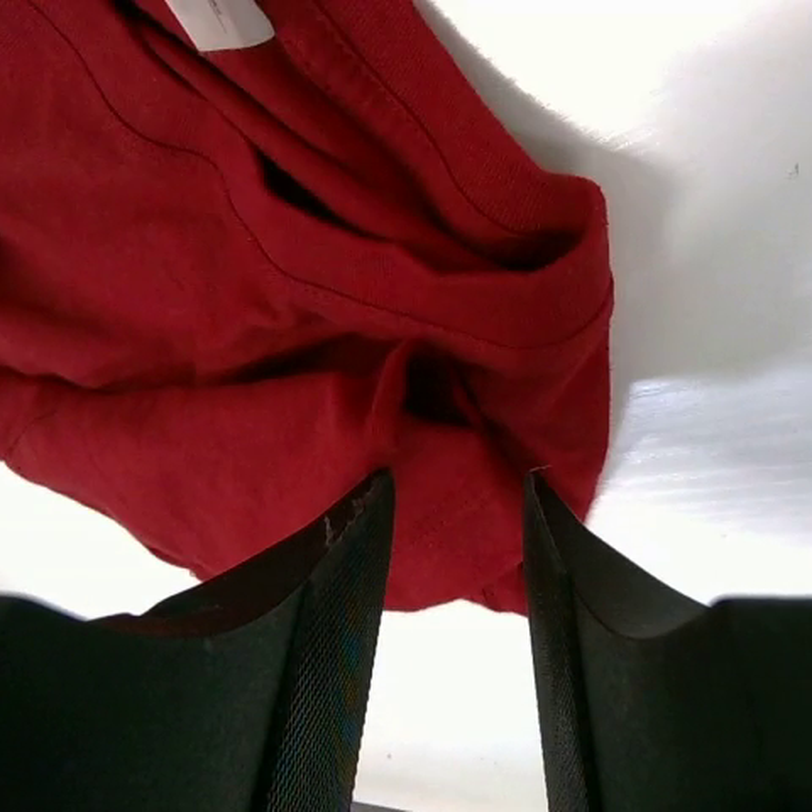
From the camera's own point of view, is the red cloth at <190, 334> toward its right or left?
left
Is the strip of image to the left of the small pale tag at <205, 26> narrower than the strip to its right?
yes
